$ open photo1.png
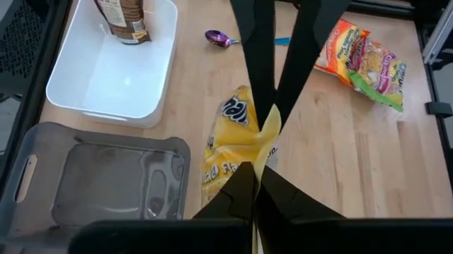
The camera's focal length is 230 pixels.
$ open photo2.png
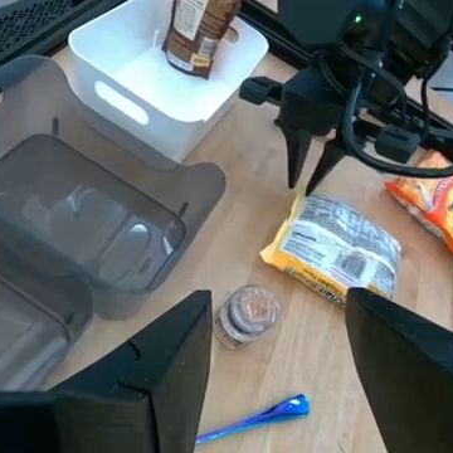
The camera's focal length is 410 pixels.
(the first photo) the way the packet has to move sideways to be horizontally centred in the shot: left.
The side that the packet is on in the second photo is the right.
